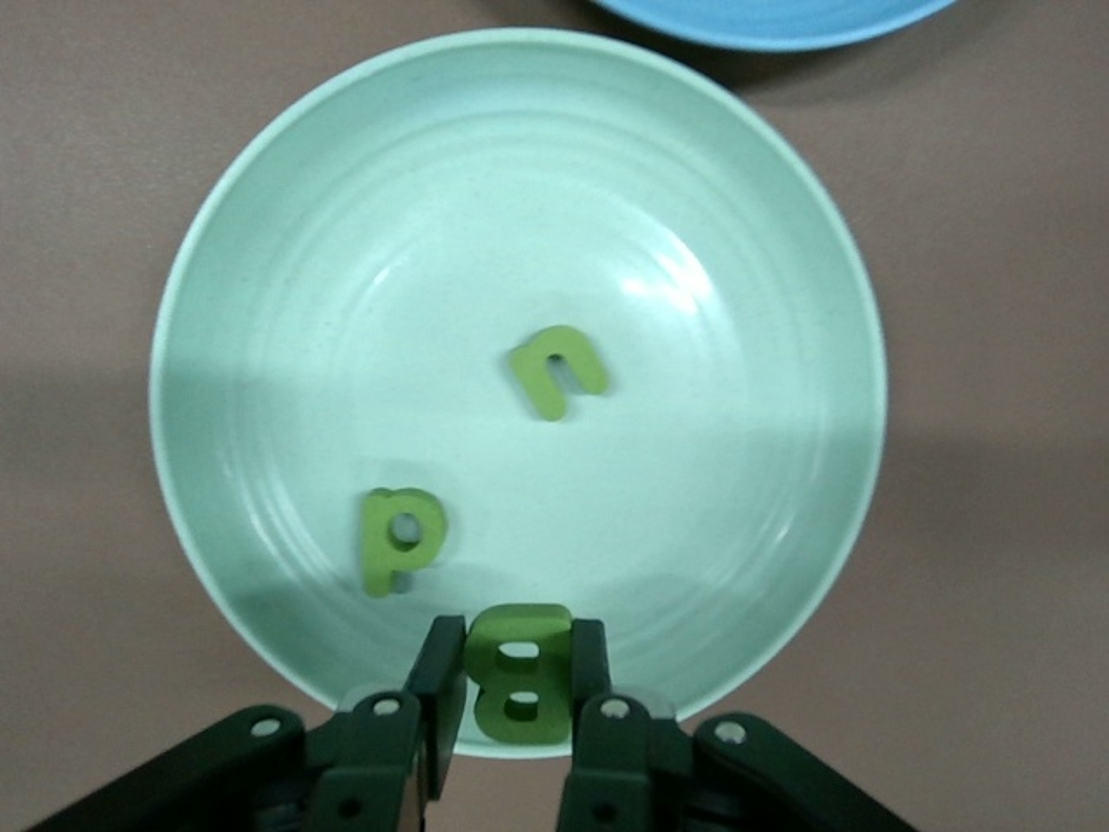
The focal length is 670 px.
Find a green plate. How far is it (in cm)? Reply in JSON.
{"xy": [224, 312], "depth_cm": 18.0}
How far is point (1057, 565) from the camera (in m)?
0.228
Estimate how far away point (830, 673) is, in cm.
22.8
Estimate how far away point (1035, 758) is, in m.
0.239
